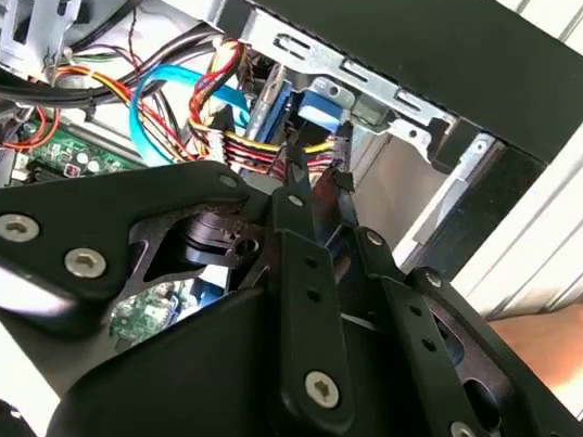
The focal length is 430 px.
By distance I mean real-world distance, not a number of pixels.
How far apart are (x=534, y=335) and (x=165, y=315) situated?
345 millimetres

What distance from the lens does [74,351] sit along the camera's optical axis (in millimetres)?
66

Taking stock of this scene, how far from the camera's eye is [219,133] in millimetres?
156

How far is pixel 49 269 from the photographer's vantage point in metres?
0.064

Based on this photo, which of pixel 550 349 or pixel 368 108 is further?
pixel 550 349

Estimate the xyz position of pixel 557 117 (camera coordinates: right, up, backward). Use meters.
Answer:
(0.094, 0.036, -0.151)

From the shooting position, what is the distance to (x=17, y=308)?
0.064m

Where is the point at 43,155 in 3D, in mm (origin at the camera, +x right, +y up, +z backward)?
(-189, 48, -324)

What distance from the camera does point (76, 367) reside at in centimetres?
6.5

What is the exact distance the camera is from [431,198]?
0.580 ft

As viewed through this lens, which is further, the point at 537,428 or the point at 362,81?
the point at 362,81

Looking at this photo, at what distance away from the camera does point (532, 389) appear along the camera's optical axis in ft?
0.302

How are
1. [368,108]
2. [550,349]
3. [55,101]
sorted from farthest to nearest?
1. [550,349]
2. [55,101]
3. [368,108]

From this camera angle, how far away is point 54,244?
0.223 feet

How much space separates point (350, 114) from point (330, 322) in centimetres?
11.0

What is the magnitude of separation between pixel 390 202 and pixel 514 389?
18.3 centimetres

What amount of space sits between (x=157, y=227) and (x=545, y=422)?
0.087 m

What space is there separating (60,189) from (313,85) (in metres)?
0.106

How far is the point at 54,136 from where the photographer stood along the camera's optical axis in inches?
12.49

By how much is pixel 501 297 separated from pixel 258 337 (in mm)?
394

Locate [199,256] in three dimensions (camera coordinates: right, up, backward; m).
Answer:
(-0.023, -0.009, -0.107)

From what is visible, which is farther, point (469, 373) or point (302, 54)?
point (302, 54)

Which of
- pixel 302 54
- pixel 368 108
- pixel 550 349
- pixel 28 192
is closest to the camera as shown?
pixel 28 192
